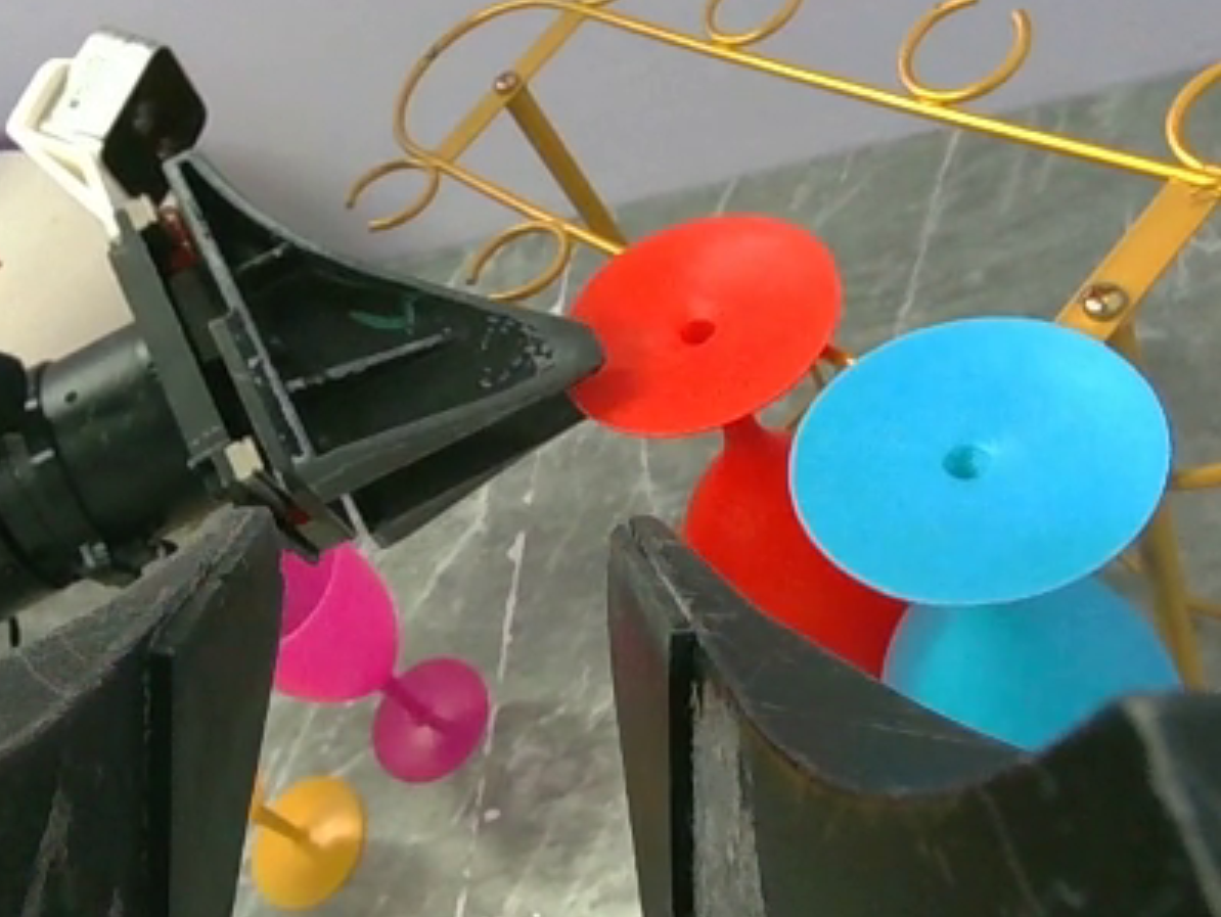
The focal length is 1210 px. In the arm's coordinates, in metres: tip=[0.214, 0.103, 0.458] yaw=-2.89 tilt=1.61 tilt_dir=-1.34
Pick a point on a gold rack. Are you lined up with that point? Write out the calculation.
Gold rack: at (1191, 185)
Where the gripper would land if lowered vertically: below the picture
Gap right in the picture ≈ 0.120 m
Gap up in the picture ≈ 0.131 m
Picture right, in the arm's axes = (cos(yaw), sin(yaw)) = (cos(-2.89), sin(-2.89)) = (-0.969, -0.249)
Picture up, in the arm's axes = (-sin(yaw), cos(yaw)) = (0.249, -0.969)
Move = gap right * picture right + gap up * picture up = 0.120 * (-0.969, -0.249) + 0.131 * (0.249, -0.969) = (-0.084, -0.157) m
New position = tip + move = (0.214, 0.103) + (-0.084, -0.157) = (0.130, -0.054) m
Length of the move = sqrt((-0.084)^2 + (-0.157)^2) = 0.178 m
Lined up (within 0.02 m)? 0.178 >= 0.02, so no
